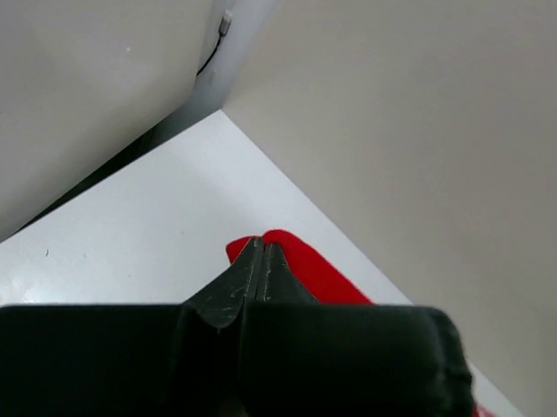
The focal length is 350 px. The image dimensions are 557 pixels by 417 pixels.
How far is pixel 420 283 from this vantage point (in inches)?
30.28

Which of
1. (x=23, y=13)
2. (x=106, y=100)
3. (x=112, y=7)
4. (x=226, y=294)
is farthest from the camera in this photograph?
(x=106, y=100)

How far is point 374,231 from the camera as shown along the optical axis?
0.75 metres

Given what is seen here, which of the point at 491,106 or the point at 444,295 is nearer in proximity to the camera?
the point at 491,106

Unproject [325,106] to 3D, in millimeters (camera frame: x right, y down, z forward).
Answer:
(86, -187, 647)

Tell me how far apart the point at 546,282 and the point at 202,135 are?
27.35 inches

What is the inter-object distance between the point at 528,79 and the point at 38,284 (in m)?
0.71

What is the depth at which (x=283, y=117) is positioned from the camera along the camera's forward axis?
2.336ft

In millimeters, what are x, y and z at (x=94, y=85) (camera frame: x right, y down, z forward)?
(-253, -169, 482)

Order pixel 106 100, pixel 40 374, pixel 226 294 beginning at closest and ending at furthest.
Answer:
pixel 40 374 < pixel 226 294 < pixel 106 100

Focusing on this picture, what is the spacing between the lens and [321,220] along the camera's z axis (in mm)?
789

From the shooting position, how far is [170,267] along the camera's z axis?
1.898ft

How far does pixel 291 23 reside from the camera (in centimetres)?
59.5

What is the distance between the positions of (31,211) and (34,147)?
5.11 inches

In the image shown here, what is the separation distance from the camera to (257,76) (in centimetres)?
69.3

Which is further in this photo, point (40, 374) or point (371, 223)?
point (371, 223)

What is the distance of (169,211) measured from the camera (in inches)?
24.46

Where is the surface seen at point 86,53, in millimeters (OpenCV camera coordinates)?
(-234, -189, 428)

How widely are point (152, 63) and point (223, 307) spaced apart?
590 millimetres

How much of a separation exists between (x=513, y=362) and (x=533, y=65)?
0.63 metres

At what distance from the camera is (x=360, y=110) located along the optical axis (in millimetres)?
614

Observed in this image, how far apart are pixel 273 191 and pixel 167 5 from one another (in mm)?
390

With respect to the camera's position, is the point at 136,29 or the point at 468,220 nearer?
the point at 136,29
